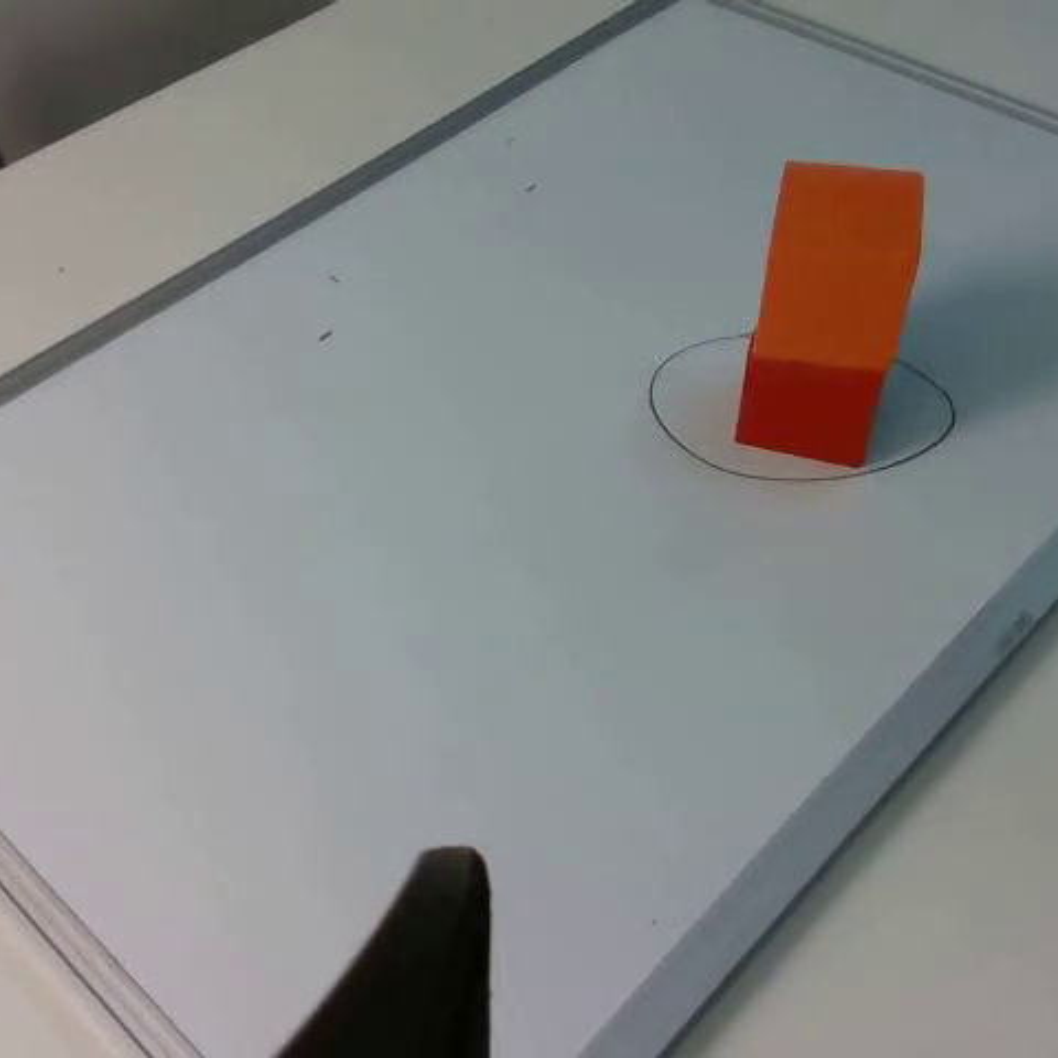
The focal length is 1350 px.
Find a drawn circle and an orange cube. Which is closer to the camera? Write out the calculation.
Drawn circle: at (695, 386), depth ≈ 56.2 cm
Orange cube: at (847, 230), depth ≈ 47.1 cm
Comparison: 47.1 < 56.2
Closer to the camera: orange cube
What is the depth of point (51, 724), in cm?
46.8
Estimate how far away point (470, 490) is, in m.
0.529
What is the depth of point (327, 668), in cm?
47.7
